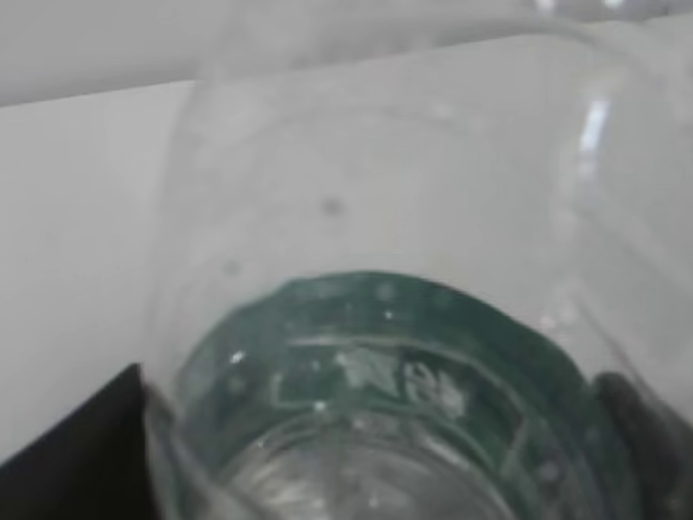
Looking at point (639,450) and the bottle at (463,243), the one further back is the bottle at (463,243).
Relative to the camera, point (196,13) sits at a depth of 12.6 in.
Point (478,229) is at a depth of 10.6 in.
